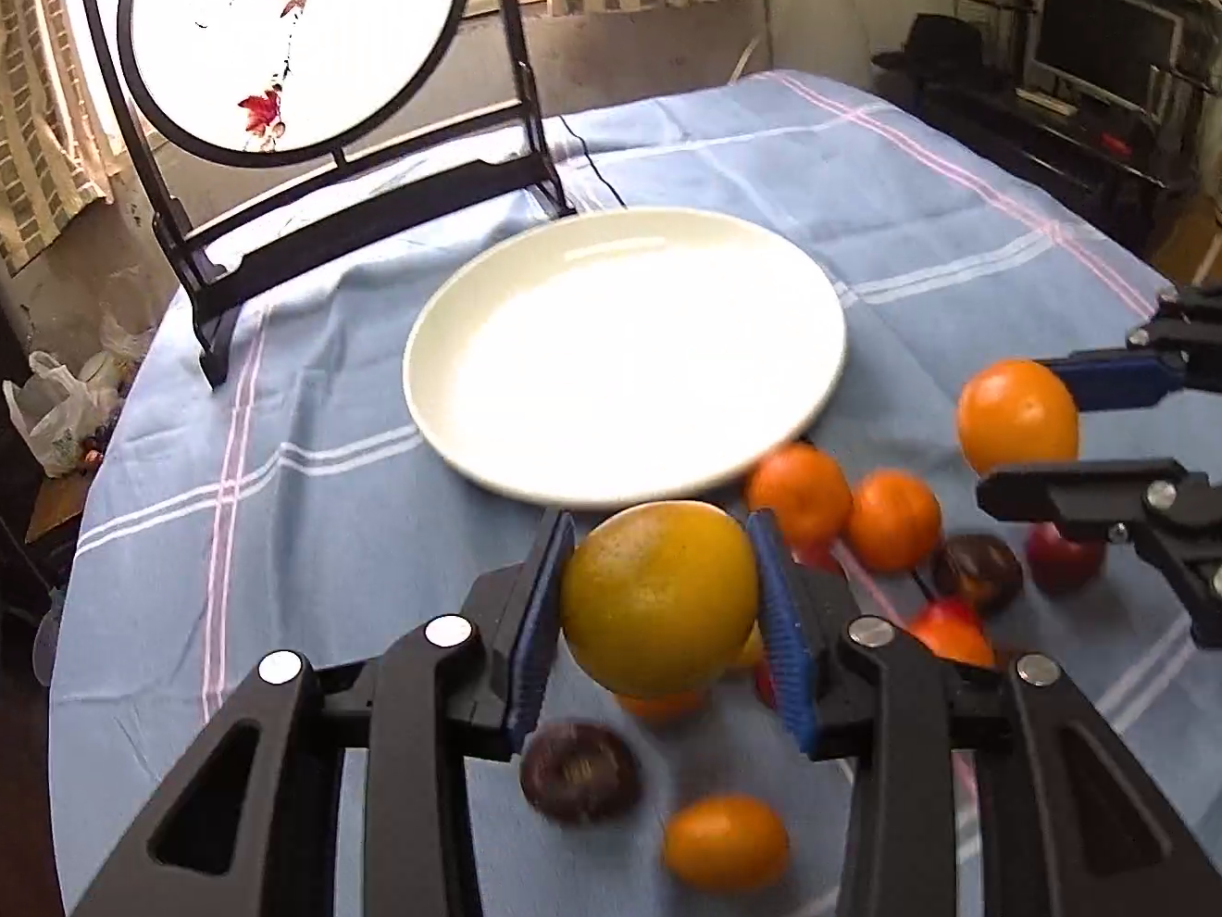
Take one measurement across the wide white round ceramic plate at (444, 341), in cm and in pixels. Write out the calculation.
Real span ≈ 24.5 cm
Edges: (405, 398), (844, 317)
Span in the image = √((844 - 405)² + (398 - 317)²) = 446 px
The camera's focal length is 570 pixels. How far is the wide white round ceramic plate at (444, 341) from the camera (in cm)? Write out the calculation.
Depth = focal length · real span / span in the image = 570 · 24.5 / 446 = 31.3 cm
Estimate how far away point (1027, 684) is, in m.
0.059
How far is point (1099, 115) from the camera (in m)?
0.889
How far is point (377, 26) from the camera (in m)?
0.345
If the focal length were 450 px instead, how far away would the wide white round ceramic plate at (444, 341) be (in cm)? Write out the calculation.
Depth = focal length · real span / span in the image = 450 · 24.5 / 446 = 24.7 cm
